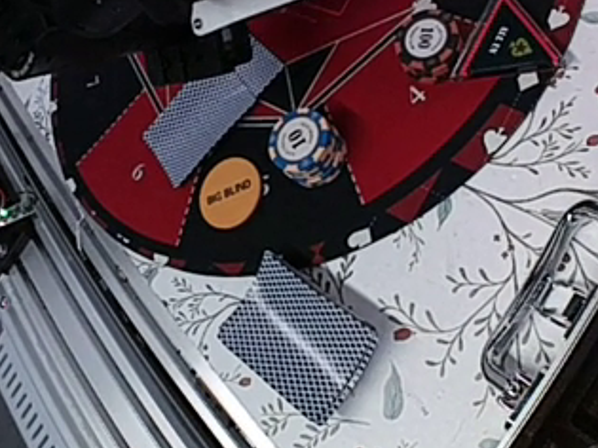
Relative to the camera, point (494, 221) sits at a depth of 33.7 centimeters.
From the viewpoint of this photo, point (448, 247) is 34.7 centimeters away.
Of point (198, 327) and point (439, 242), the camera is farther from point (198, 327).
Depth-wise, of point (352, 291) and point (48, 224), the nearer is point (352, 291).
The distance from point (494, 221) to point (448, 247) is 2.9 centimeters.
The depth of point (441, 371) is 33.1 centimeters.
